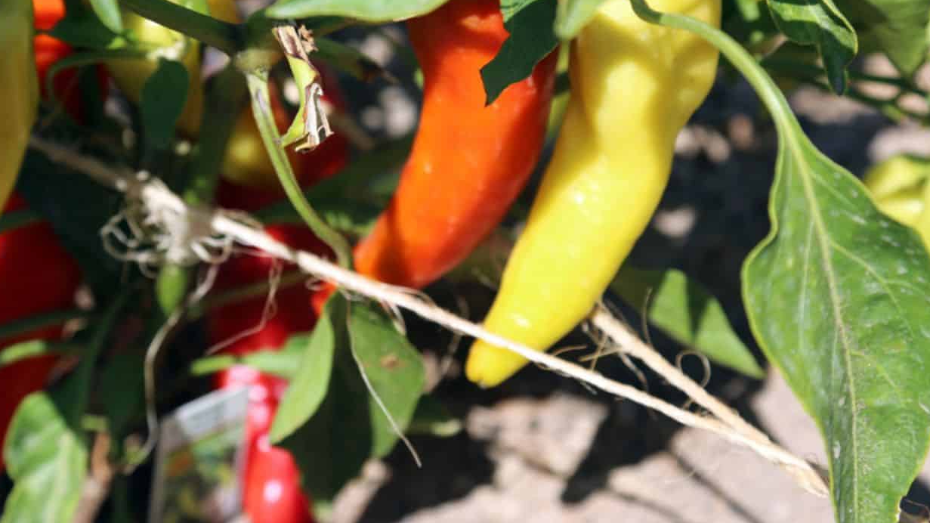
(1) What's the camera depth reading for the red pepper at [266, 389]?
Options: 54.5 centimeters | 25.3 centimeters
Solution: 54.5 centimeters
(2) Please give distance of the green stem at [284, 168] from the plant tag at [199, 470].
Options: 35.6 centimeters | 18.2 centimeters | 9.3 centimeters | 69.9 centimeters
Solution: 18.2 centimeters
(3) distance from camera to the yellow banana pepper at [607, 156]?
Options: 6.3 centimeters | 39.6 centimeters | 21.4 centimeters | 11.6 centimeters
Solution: 39.6 centimeters
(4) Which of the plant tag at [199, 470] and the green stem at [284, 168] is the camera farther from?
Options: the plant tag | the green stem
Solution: the plant tag
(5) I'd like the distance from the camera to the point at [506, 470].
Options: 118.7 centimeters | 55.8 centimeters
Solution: 55.8 centimeters
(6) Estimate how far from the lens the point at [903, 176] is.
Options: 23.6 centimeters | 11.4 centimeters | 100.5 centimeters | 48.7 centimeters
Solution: 48.7 centimeters
